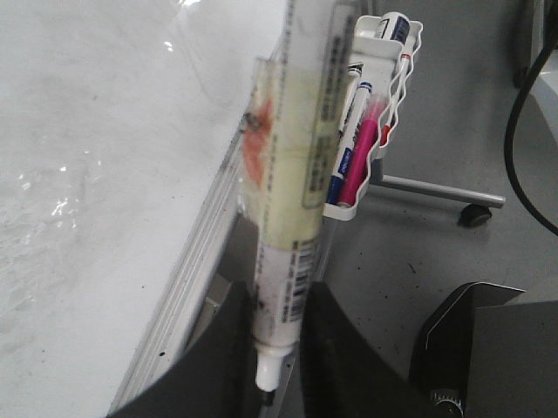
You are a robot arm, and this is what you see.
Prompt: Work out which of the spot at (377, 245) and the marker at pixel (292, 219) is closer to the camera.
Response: The marker at pixel (292, 219)

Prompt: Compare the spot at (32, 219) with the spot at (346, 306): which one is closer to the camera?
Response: The spot at (32, 219)

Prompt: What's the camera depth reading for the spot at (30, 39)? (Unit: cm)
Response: 19.2 cm

